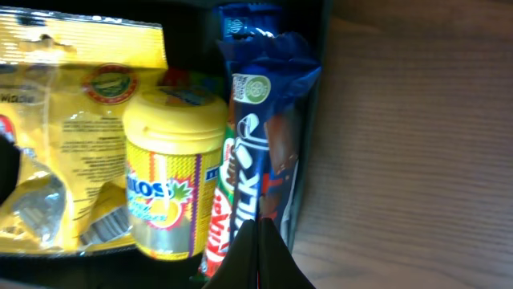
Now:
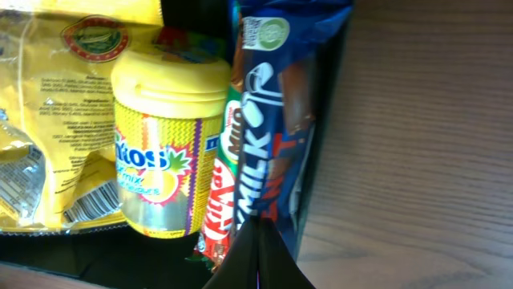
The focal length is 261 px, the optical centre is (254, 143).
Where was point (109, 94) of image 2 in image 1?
[120, 131]
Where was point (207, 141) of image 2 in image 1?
[206, 173]
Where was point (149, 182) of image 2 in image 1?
[156, 210]
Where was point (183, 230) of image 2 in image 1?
[187, 252]
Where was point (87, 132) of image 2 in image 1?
[102, 166]
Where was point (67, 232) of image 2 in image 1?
[82, 254]
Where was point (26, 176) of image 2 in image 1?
[48, 203]
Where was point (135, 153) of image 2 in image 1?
[144, 185]
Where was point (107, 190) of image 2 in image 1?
[119, 215]
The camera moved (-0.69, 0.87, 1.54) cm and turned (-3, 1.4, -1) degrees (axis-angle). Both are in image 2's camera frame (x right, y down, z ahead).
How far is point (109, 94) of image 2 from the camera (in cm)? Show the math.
Same point in image 1: (120, 131)
Lens distortion: small
Without the rotation = (120, 131) rotated by (3, -1.4, 1) degrees = (112, 115)
Parallax in y = 115 - 94 = 21 px
Pixels from centre = 115 - 143 = -28 px
Depth = (focal length × move down - pixels from centre × move ahead) / parallax = (261 × 0.87 - (-28) × 1.54) / 21 = (227.07 - (-43.12)) / 21 = 270.19 / 21 = 12.9 cm
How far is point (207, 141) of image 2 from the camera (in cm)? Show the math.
Same point in image 1: (206, 173)
Lens distortion: small
Without the rotation = (206, 173) rotated by (3, -1.4, 1) degrees = (199, 158)
Parallax in y = 158 - 141 = 17 px
Pixels from centre = 158 - 143 = 15 px
Depth = (focal length × move down - pixels from centre × move ahead) / parallax = (261 × 0.87 - 15 × 1.54) / 17 = (227.07 - 23.1) / 17 = 203.97 / 17 = 12.0 cm
